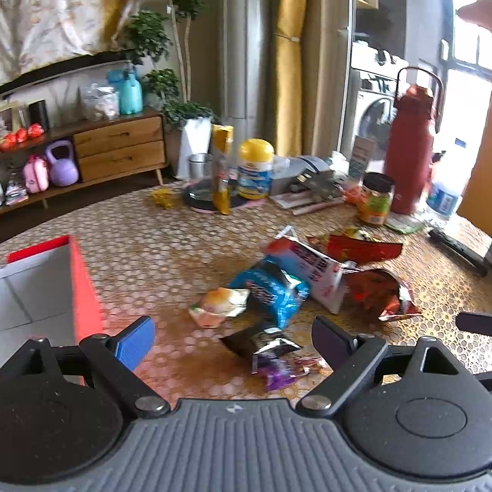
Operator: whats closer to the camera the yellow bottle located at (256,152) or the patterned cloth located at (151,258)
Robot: It looks like the patterned cloth is nearer.
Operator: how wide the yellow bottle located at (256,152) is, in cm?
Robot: Best guess: 5.9cm.
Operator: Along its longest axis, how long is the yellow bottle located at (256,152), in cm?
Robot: Roughly 11.1cm.
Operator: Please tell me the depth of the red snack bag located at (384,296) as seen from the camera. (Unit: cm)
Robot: Depth: 27.4cm.
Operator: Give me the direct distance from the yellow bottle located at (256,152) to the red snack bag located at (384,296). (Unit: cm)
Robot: It comes to 31.7cm.
